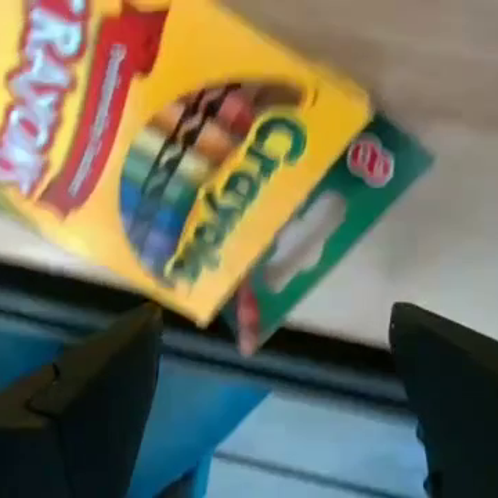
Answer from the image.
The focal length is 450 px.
The sideways and vertical offset from the gripper's axis to the crayon box located at column 119, row 116 is 0.036 m to the left and 0.048 m up.
The crayon box located at column 119, row 116 has a depth from the camera of 0.095 m.
